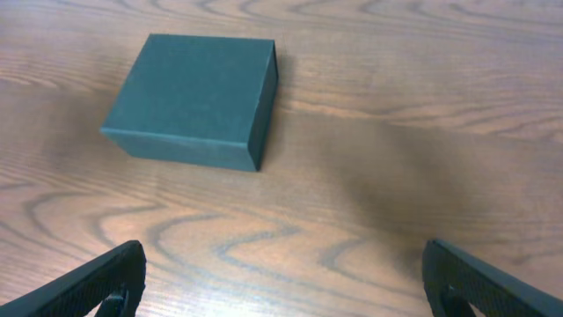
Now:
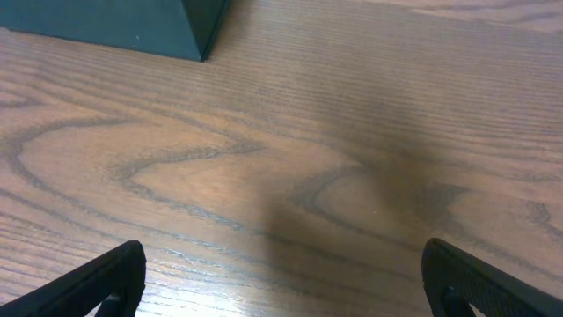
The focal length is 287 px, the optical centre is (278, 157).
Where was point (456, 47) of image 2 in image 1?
[420, 149]
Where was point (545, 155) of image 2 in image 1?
[477, 225]
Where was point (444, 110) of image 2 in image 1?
[412, 197]
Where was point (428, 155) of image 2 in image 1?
[402, 229]
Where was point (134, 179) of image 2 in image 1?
[226, 253]
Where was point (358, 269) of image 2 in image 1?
[360, 304]
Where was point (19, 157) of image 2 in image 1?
[159, 242]
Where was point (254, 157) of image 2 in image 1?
[295, 236]
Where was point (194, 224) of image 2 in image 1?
[264, 280]
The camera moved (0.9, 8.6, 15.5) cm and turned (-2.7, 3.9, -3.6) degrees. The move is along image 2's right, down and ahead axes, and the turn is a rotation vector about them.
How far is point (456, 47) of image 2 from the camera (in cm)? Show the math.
Same point in image 1: (420, 149)
Lens distortion: small
Without the rotation = (420, 149) rotated by (2.7, -3.9, 3.6) degrees = (397, 144)
Disparity in y = 144 − 47 = 97 px
Pixels from centre = 144 − 157 = -13 px
Depth = (focal length × move down − pixels from centre × move ahead) ÷ disparity = (287 × 8.6 − (-13) × 15.5) ÷ 97 = (2468.2 − (-201.5)) ÷ 97 = 2669.7 ÷ 97 = 27.5 cm
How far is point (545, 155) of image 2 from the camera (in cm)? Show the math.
Same point in image 1: (477, 225)
Lens distortion: small
Without the rotation = (477, 225) rotated by (2.7, -3.9, 3.6) degrees = (444, 219)
Disparity in x = 444 − 545 = -101 px
Pixels from centre = 444 − 278 = 166 px
Depth = (focal length × move right − pixels from centre × move ahead) ÷ disparity = (287 × 0.9 − 166 × 15.5) ÷ (-101) = (258.3 − 2573) ÷ (-101) = -2314.7 ÷ (-101) = 22.9 cm
